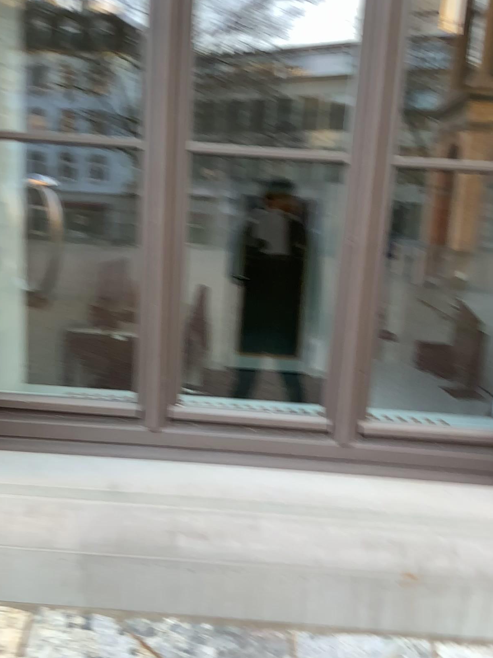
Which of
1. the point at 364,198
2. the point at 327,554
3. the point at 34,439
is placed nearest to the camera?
the point at 327,554

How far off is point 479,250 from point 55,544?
10.3 ft

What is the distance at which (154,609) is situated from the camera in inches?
67.0

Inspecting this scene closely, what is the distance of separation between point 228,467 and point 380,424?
47 centimetres

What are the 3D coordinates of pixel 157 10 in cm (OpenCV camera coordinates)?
(-24, -85, 178)

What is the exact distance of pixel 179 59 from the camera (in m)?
1.79

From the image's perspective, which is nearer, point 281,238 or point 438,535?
point 438,535

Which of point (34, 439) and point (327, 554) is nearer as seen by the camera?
point (327, 554)

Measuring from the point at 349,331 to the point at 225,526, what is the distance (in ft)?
2.10

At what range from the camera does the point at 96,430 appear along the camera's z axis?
6.45 feet

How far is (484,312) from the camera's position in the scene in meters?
3.96

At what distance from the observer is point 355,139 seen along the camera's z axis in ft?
5.85

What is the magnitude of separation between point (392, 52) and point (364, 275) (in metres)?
0.61

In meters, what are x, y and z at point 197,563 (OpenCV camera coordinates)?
(-0.12, 0.60, 1.66)

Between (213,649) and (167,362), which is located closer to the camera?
(213,649)

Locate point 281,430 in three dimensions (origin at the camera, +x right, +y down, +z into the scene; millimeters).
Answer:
(104, 303, 1943)

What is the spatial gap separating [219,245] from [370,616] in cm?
109

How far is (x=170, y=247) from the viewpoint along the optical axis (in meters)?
1.87

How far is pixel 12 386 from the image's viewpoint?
199 centimetres

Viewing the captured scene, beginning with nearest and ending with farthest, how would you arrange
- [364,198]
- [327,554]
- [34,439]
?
[327,554], [364,198], [34,439]

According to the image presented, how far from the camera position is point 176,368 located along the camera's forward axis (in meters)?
1.94

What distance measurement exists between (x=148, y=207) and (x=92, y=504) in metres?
0.83

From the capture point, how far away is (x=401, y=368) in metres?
3.99
